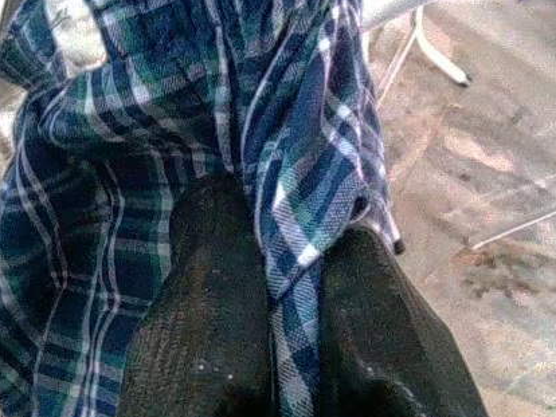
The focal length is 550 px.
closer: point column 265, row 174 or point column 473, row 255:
point column 265, row 174
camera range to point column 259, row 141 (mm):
77
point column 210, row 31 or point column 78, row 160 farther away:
point column 78, row 160
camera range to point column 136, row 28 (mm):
89
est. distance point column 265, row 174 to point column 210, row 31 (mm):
29
